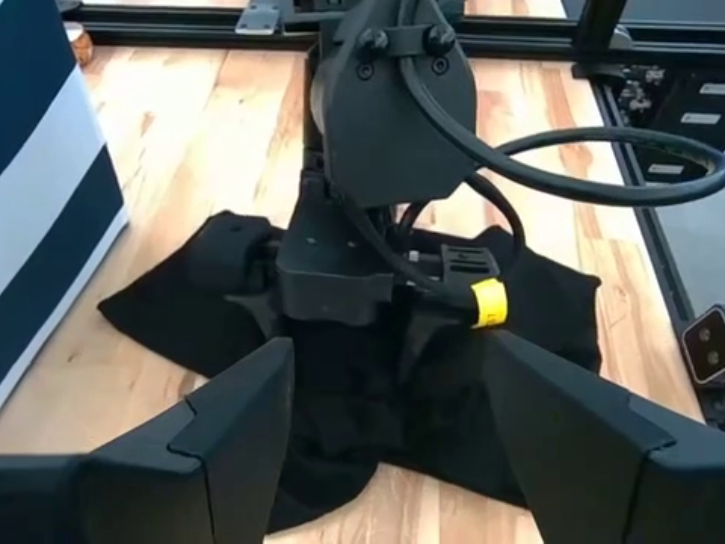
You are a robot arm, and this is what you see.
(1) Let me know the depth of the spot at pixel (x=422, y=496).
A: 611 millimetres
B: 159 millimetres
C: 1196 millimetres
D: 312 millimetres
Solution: D
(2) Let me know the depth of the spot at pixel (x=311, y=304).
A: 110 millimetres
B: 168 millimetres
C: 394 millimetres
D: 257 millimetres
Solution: D
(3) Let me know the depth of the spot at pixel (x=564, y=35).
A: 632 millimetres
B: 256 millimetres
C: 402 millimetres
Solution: A
